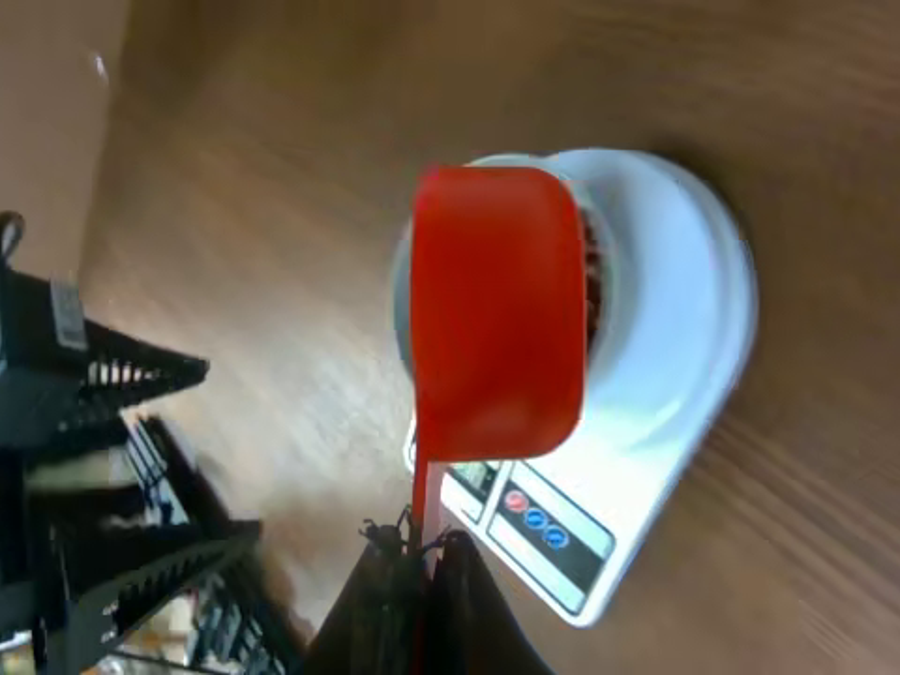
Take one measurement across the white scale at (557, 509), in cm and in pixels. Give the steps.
Real size: about 23.0 cm
Edges: (577, 625), (622, 153)
Size in the image = sqrt((622 - 577)^2 + (625 - 153)^2) = 474 px
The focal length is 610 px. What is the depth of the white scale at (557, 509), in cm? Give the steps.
Depth = focal length * real size / size in the image = 610 * 23.0 / 474 = 29.6 cm
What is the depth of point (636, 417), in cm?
26.5
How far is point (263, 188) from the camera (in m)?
0.557
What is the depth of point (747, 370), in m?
0.268
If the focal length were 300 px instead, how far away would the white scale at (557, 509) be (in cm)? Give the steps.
Depth = focal length * real size / size in the image = 300 * 23.0 / 474 = 14.6 cm
